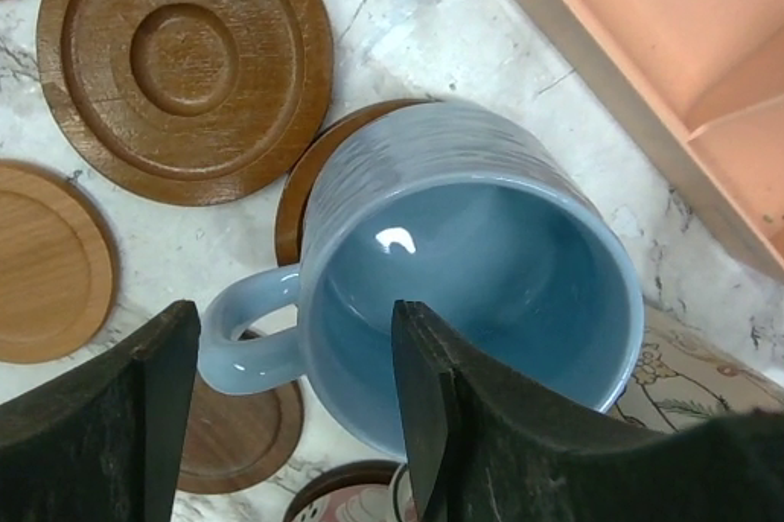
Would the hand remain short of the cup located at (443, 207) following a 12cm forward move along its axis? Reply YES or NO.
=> NO
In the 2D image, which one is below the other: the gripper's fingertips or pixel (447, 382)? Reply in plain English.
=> In the 2D image, pixel (447, 382) is below the gripper's fingertips.
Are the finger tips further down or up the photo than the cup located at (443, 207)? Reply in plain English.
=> In the photo, the finger tips appear further down.
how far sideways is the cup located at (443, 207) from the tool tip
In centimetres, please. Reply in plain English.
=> For the fingers to line up with the cup located at (443, 207), the hand should shift 5.5cm to the right.
